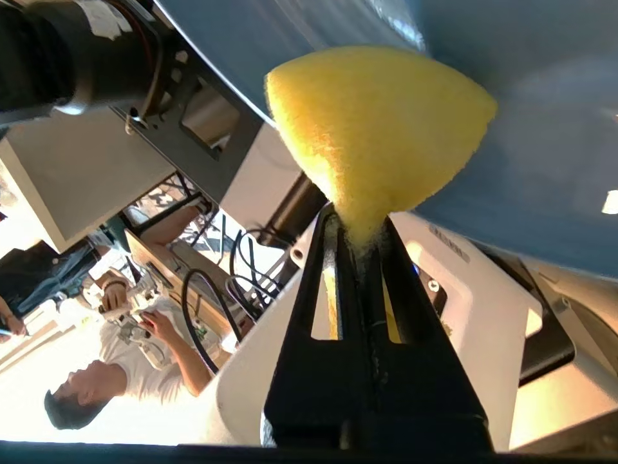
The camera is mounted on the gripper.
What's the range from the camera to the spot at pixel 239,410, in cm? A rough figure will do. Roughly 15 cm.
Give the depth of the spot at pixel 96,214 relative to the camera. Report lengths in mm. Close to 1516 mm.
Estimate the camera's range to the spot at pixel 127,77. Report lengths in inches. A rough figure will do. Maybe 14 in.
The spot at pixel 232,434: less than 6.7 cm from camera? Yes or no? No
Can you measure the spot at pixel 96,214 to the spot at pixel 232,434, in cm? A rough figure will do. The distance is about 156 cm.
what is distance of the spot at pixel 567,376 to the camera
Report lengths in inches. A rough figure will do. It's 13 in away.
